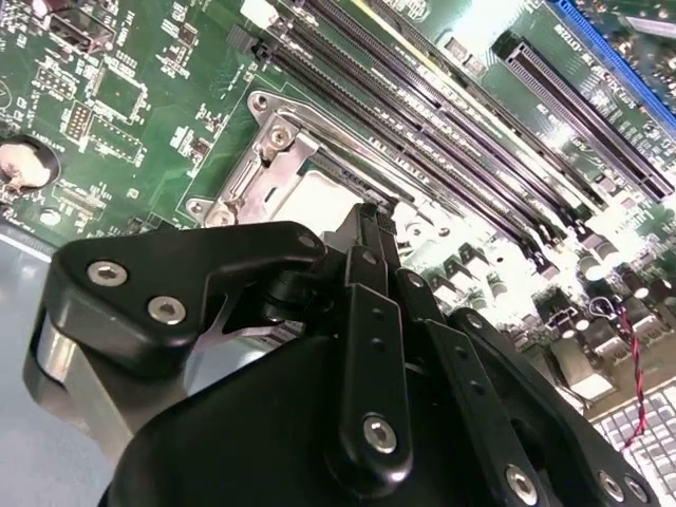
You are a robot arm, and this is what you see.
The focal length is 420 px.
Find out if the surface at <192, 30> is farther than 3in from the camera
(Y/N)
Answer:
Y
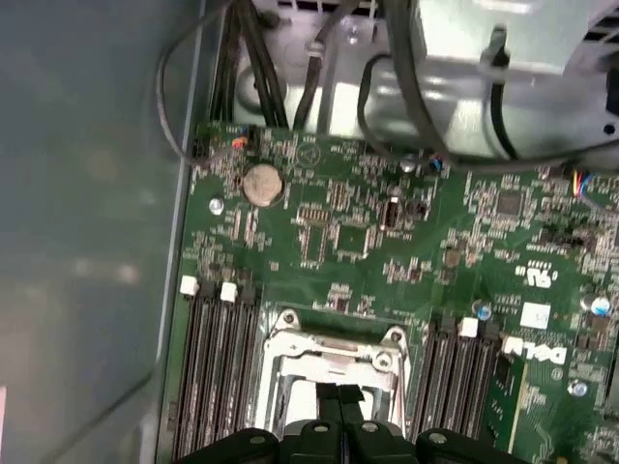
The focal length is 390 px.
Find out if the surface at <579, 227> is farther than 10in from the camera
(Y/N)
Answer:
N
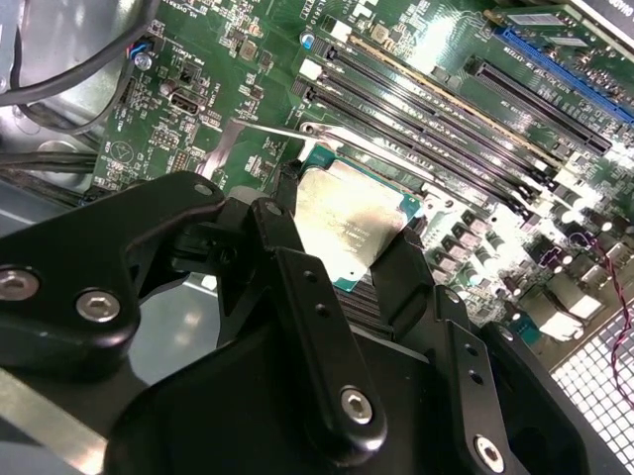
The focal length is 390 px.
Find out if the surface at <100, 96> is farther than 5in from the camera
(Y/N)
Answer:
Y
